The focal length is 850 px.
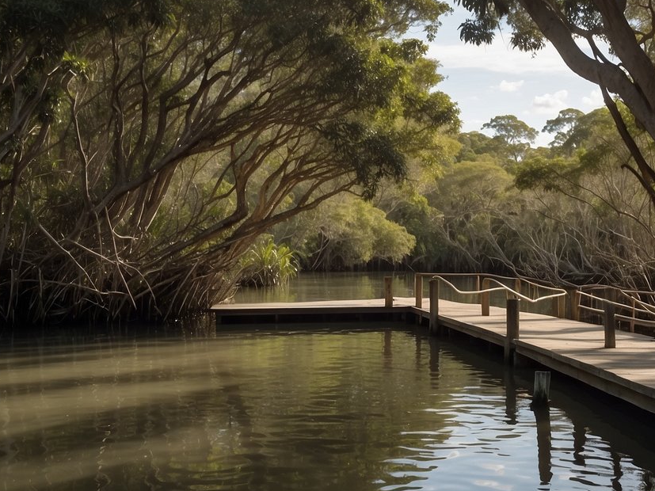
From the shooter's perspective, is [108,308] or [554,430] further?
[108,308]

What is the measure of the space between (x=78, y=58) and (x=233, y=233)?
6.41m

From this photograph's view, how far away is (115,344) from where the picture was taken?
15688mm

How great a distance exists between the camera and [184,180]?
27.5 metres

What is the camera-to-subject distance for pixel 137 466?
7.21 m

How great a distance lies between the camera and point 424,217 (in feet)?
166

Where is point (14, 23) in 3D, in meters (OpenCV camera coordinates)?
(-4.76, -3.38, 13.08)

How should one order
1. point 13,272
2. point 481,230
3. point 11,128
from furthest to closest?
1. point 481,230
2. point 13,272
3. point 11,128

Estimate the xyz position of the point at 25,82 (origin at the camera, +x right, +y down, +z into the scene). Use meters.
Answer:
(-5.17, -2.79, 14.72)

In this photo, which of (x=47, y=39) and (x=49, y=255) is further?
(x=49, y=255)

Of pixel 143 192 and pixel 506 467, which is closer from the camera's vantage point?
pixel 506 467

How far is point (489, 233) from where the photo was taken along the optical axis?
4279cm

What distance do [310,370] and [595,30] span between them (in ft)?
29.2

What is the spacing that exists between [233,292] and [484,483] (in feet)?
53.0

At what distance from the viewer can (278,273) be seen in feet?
116

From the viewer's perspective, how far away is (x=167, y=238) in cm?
1985

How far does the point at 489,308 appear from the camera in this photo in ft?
57.6

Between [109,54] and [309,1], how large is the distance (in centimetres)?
545

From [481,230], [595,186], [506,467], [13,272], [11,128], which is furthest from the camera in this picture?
[481,230]

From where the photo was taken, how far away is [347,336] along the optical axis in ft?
55.7

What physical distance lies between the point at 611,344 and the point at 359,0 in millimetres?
8778

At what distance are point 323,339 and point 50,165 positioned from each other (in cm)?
783

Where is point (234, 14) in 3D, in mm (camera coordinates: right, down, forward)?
(-1819, -4501, 16609)
